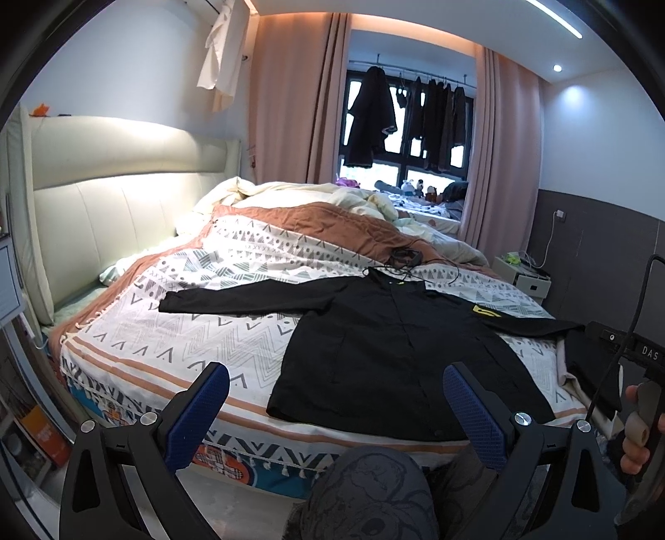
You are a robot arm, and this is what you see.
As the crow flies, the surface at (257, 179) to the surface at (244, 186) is 0.54 metres.
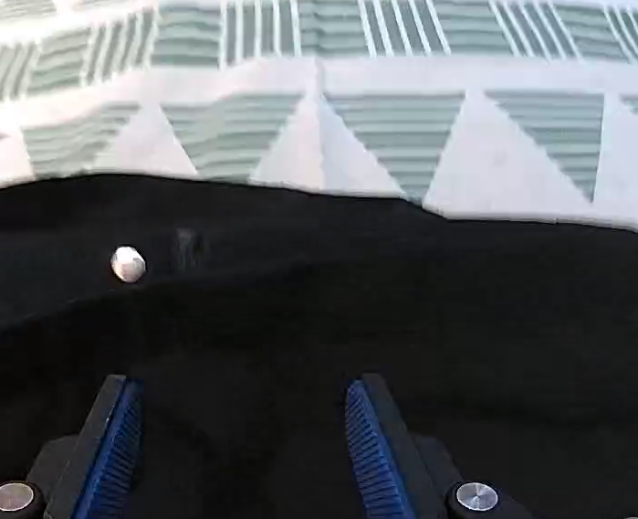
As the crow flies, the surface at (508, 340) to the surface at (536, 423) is 0.03 metres.
